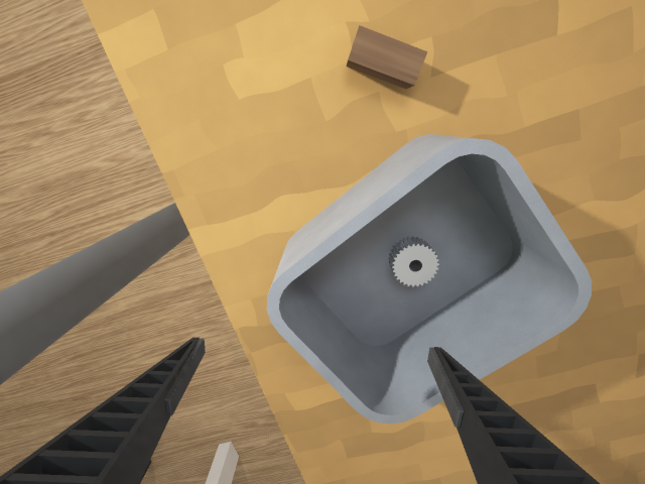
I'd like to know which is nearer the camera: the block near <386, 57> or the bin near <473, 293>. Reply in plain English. The block is nearer.
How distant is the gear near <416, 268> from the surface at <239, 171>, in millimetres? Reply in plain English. ~156 millimetres
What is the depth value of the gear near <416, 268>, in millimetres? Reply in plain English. It's roughly 269 millimetres from the lens.
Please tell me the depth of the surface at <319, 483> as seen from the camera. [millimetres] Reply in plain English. 370 millimetres from the camera.
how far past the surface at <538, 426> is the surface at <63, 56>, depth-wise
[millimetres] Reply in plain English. 610 millimetres behind.
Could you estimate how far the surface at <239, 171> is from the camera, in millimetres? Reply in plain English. Somewhere near 265 millimetres.
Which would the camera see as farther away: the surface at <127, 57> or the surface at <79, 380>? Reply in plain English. It's the surface at <79, 380>.
